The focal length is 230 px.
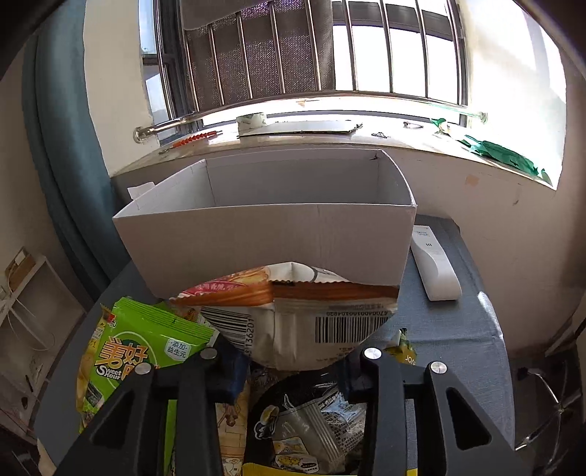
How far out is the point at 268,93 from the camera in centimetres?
67.6

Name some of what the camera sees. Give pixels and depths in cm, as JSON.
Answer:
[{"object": "white remote", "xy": [434, 264], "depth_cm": 22.8}, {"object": "green seaweed packet", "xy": [147, 344], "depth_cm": 10.9}, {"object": "box", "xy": [264, 234], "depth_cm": 15.2}]

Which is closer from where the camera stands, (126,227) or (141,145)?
(126,227)

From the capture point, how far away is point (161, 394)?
0.06 meters

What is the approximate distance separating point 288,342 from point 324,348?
0.01 metres

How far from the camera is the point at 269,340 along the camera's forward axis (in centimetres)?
7.8

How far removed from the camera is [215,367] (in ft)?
0.24

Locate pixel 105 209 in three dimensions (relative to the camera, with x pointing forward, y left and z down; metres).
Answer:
(0.470, 0.516, -0.121)

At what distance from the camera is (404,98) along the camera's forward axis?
1.784 feet

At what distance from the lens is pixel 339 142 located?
341 millimetres

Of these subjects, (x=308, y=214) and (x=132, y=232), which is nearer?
(x=308, y=214)

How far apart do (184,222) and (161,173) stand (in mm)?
412

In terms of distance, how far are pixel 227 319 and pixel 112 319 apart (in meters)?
0.10

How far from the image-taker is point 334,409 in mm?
108

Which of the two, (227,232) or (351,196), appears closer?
(227,232)

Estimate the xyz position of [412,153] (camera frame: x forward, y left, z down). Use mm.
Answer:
(306, -204, -164)

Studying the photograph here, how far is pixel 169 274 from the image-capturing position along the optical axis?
0.676ft

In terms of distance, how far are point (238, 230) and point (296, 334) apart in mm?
95
